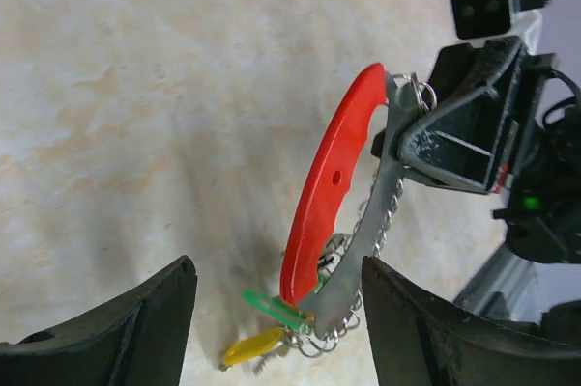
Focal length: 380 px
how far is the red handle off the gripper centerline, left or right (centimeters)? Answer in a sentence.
The off-center distance of the red handle from the gripper centerline is 2.1 centimetres to the right.
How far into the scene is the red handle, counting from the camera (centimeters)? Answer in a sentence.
The range from the camera to the red handle is 16.3 centimetres.
